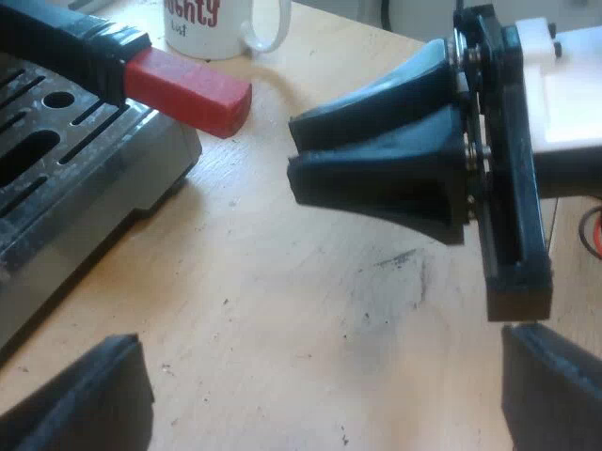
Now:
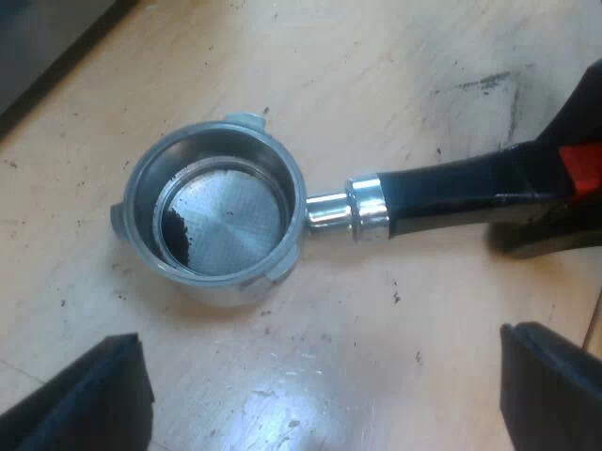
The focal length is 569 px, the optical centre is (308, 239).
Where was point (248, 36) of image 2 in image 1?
[210, 248]
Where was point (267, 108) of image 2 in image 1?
[226, 300]
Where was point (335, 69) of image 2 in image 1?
[278, 264]
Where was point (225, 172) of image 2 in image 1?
hidden
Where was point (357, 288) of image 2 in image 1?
[311, 435]
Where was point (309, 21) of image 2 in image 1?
[256, 232]
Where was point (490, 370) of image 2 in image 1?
out of view
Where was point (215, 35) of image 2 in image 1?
[184, 251]
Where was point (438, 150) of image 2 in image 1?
[366, 315]
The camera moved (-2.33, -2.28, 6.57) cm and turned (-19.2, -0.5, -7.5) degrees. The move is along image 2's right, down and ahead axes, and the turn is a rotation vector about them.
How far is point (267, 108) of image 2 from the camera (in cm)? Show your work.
In image 1: (226, 300)
Lens distortion: small
Without the rotation = (226, 300) rotated by (19.2, 0.5, 7.5) degrees = (235, 96)
Parallax in x = 235 - 267 = -32 px
Pixels from centre = 235 - 308 = -73 px
Depth = (focal length · move right - pixels from centre · move ahead) / parallax = (569 · (-2.33) - (-73) · 6.57) / (-32) = (-1325.77 - (-479.61)) / (-32) = -846.16 / (-32) = 26.4 cm
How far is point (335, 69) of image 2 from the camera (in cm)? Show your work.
In image 1: (278, 264)
Lens distortion: small
Without the rotation = (278, 264) rotated by (19.2, 0.5, 7.5) degrees = (292, 65)
Parallax in x = 292 - 335 = -43 px
Pixels from centre = 292 - 308 = -16 px
Depth = (focal length · move right - pixels from centre · move ahead) / parallax = (569 · (-2.33) - (-16) · 6.57) / (-43) = (-1325.77 - (-105.12)) / (-43) = -1220.65 / (-43) = 28.4 cm
